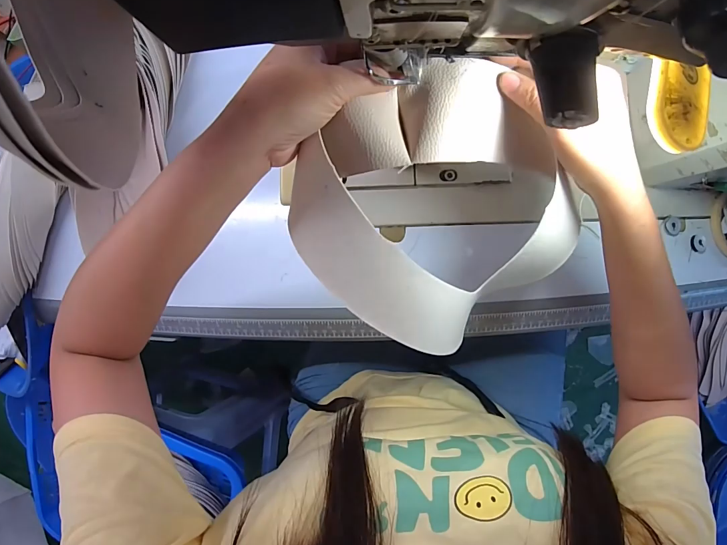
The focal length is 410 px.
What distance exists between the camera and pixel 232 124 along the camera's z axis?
198 mm

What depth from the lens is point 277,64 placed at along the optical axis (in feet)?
0.644

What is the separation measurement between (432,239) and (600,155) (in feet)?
0.736

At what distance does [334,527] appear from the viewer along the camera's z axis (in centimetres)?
20.3

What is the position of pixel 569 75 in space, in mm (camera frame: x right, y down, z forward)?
(61, -58, 100)

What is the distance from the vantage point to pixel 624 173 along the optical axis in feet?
0.689

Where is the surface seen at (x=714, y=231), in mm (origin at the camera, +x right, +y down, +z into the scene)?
(427, -40, 364)

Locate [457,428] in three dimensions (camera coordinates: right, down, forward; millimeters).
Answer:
(85, 148, 360)

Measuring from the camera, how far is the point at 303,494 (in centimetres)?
22.4

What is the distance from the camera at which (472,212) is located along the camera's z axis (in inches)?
16.12

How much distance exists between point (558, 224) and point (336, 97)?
16.7 centimetres

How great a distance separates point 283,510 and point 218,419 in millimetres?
656

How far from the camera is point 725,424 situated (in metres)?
0.845

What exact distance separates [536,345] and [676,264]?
0.230 meters

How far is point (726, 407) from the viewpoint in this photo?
92.1 cm

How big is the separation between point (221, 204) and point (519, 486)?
0.264 m

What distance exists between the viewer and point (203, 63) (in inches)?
18.09
